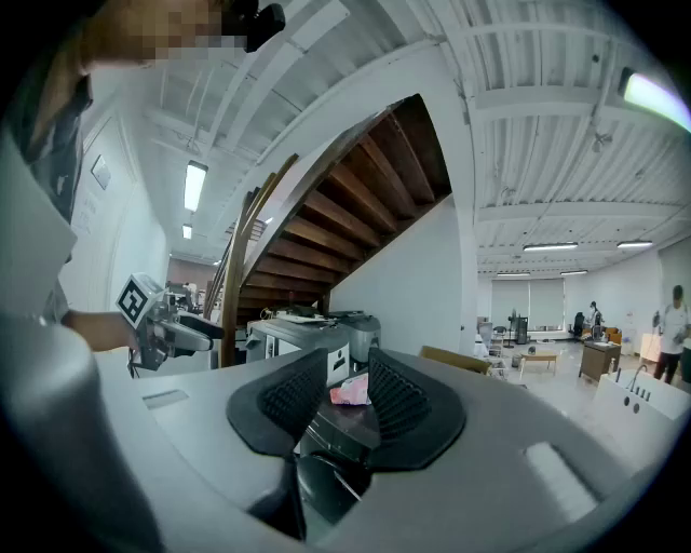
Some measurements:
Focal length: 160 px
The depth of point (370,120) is 0.75 m.
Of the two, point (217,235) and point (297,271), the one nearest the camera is point (297,271).
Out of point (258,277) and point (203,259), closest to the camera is point (258,277).
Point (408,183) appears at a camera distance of 1.38 m.
